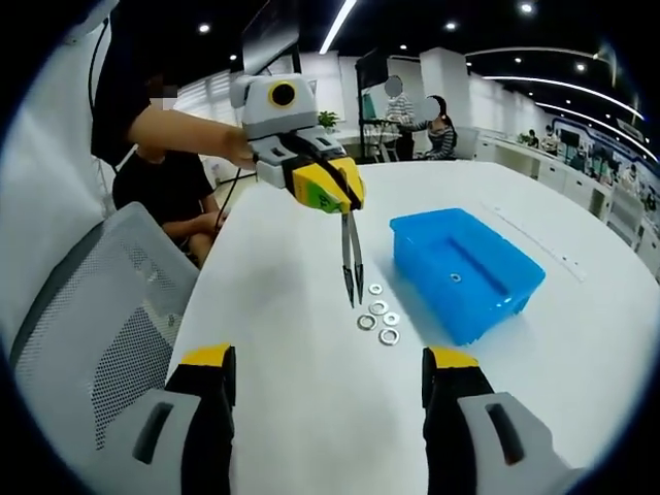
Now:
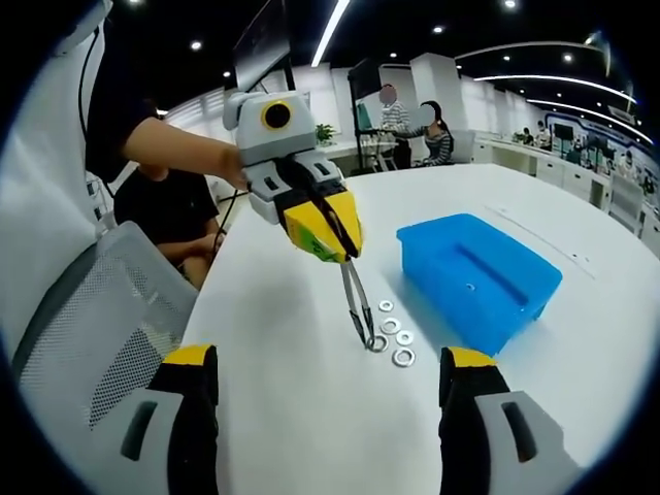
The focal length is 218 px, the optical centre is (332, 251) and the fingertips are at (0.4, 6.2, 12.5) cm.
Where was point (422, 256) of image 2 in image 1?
[413, 246]
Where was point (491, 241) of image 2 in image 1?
[480, 237]
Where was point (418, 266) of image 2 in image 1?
[408, 255]
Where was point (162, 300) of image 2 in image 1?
[163, 279]
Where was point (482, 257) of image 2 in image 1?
[470, 251]
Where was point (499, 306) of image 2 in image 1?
[482, 298]
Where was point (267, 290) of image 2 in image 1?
[264, 273]
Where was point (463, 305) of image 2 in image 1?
[447, 294]
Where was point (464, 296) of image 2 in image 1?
[449, 285]
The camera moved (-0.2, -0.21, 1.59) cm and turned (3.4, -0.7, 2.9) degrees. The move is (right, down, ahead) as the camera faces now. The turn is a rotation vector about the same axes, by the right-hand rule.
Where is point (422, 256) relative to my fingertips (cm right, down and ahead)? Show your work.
Match in image 1: (413, 246)
Lens distortion: small
Corrected for the turn = (413, 246) rotated by (-3.4, 0.7, -2.9) degrees = (416, 255)
Parallax in x = 416 - 422 = -6 px, too small to triangulate
Estimated depth ≈ 19.9 cm
Right of the camera ≈ 8.7 cm
Down from the camera ≈ 0.5 cm
Offset = (right, down, depth) - fingertips = (8.7, 0.5, 19.9) - (0.4, 6.2, 12.5) = (8.3, -5.7, 7.4) cm
Is that point where the fingertips would close? no
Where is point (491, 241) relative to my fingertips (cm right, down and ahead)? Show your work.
Match in image 1: (480, 237)
Lens distortion: too large to triangulate
Estimated depth ≈ 21.8 cm
Right of the camera ≈ 19.7 cm
Down from the camera ≈ -1.1 cm
Offset = (right, down, depth) - fingertips = (19.7, -1.1, 21.8) - (0.4, 6.2, 12.5) = (19.3, -7.3, 9.3) cm
Is that point where the fingertips would close? no
